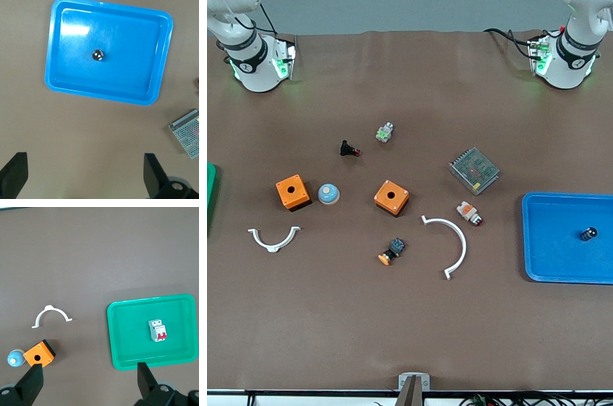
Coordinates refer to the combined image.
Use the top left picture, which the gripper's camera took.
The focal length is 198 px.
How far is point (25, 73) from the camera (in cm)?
60.4
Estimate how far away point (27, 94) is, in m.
0.62
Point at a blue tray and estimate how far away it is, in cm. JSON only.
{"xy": [132, 81], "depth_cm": 59.4}
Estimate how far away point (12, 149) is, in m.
0.66
